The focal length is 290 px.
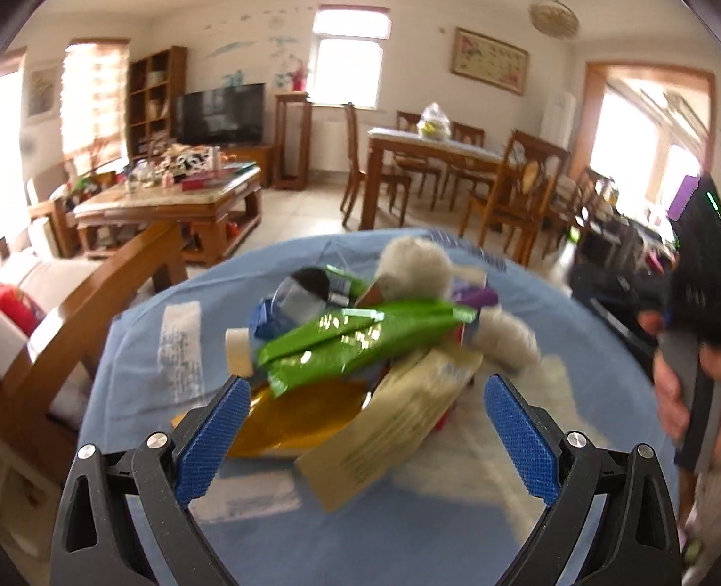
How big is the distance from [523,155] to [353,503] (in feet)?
6.075

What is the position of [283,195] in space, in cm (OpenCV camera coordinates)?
(-78.6, -100.4, 280.2)

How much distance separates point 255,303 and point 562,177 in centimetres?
364.2

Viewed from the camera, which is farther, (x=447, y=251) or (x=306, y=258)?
(x=447, y=251)

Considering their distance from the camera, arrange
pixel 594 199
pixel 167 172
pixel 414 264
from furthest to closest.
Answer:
pixel 594 199, pixel 167 172, pixel 414 264

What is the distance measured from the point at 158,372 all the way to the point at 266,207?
253.3 centimetres

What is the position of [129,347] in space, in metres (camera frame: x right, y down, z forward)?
(-0.214, 0.048, 0.203)

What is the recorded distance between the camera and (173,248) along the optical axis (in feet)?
2.696

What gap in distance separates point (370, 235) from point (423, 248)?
18.9 cm

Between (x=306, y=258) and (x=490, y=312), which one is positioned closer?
(x=490, y=312)

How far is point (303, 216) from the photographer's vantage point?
2.372 metres

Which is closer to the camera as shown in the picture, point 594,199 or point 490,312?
point 490,312

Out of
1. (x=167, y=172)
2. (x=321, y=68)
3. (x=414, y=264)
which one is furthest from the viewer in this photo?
(x=321, y=68)

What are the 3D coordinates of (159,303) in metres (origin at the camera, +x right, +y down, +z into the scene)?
(-0.211, 0.009, 0.253)

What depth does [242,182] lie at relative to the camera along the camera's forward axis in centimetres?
171.9

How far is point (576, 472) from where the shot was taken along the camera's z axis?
0.048 metres

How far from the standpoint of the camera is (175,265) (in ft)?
2.784

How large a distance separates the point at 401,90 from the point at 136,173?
112.54 inches

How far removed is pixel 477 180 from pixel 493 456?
10.509 feet

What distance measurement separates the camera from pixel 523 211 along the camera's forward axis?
170.9 cm

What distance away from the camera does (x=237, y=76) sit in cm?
261.3

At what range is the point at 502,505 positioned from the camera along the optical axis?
13.6cm

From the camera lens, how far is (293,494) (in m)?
0.137
